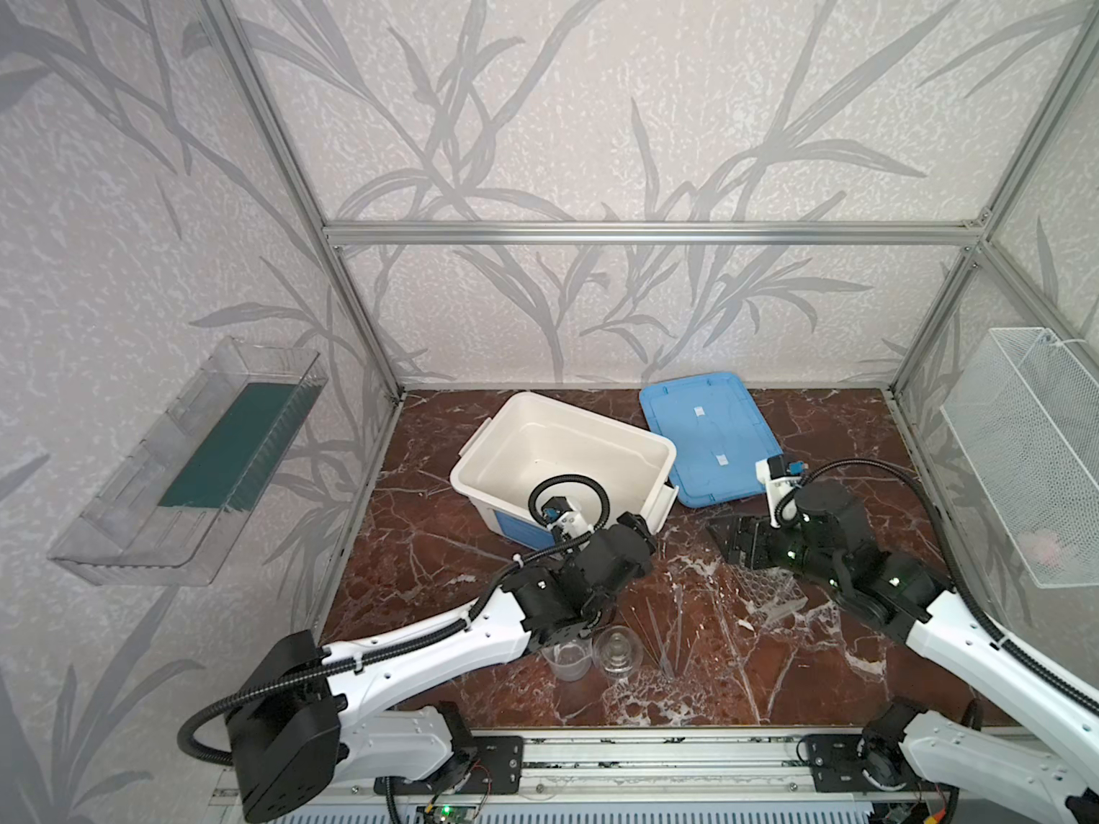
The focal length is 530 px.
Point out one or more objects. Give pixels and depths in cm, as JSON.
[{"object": "white wire mesh basket", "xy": [1089, 505], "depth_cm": 63.0}]
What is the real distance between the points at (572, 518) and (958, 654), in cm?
45.7
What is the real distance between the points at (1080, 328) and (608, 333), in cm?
81.3
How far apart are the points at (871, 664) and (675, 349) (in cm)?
72.4
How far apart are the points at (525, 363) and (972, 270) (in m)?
0.93
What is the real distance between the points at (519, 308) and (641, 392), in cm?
32.6
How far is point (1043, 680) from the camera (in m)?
0.45
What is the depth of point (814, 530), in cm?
58.2
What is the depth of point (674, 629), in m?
0.88
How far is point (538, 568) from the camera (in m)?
0.59
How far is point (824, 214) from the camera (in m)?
0.97
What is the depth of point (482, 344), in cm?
118.8
